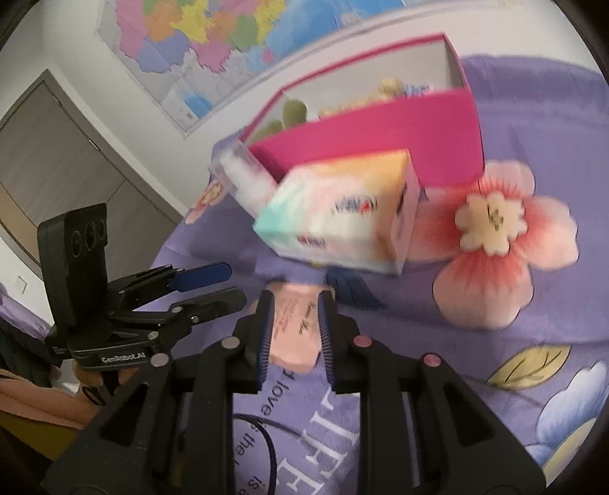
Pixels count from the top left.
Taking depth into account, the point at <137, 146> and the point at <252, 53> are 1027mm apart.
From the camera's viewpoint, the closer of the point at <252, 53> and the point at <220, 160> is the point at <220, 160>.
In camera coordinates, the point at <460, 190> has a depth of 166mm.
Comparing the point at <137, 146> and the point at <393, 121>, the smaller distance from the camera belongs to the point at <393, 121>.
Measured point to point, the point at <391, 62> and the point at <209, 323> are 400mm apart.
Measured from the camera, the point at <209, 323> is 243mm away.
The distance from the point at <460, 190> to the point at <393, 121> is 87mm.
